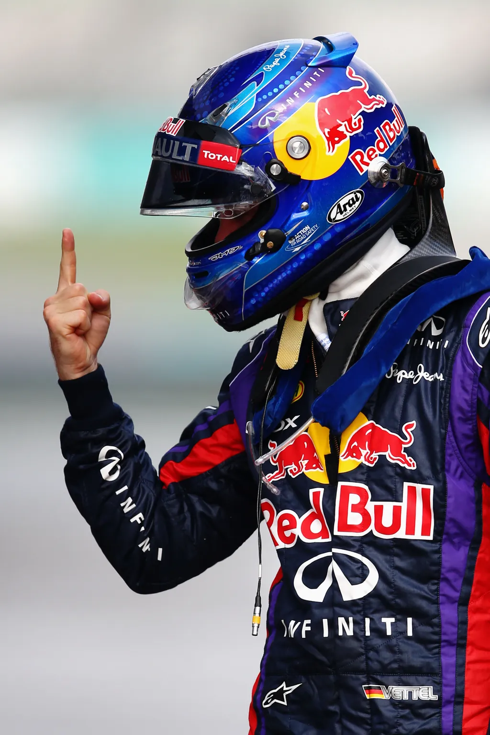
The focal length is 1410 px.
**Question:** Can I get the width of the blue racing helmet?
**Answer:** It measures about 27 centimeters.

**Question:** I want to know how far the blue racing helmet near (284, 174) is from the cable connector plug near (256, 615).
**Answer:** Around 46 centimeters.

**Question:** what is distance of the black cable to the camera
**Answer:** That's 146 centimeters.

